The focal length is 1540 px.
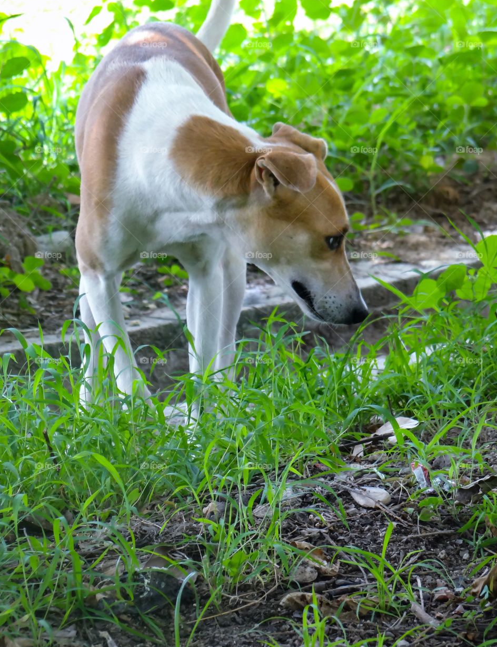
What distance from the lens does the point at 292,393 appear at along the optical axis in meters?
5.92

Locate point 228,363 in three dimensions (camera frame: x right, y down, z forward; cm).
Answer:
(-10, 20, 775)

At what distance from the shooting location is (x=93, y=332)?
244 inches

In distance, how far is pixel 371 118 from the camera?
11.8 meters

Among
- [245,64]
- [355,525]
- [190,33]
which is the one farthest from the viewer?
[245,64]

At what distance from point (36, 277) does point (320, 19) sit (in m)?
4.85

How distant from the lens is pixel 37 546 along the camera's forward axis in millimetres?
4134

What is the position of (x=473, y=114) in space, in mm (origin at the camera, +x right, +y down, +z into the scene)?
(1972, -1833, 13560)

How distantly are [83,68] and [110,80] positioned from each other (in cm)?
463

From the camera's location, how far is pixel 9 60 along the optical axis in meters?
8.41

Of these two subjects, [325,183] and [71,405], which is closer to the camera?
[71,405]

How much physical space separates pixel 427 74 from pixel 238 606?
9922 mm

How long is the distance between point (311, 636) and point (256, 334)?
6.10m

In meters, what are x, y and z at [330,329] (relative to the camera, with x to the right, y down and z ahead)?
(0.52, 0.04, 9.88)

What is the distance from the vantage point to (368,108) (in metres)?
12.6

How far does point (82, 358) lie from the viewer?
5711mm

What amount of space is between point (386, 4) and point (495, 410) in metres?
8.61

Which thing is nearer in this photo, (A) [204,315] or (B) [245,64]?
(A) [204,315]

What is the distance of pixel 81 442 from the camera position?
5.04 m

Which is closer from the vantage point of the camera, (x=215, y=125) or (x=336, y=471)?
(x=336, y=471)

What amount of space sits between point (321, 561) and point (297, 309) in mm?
5660

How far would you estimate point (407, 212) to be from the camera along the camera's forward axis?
12585 mm

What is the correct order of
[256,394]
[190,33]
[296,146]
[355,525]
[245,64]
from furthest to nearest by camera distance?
[245,64] > [190,33] > [296,146] > [256,394] > [355,525]
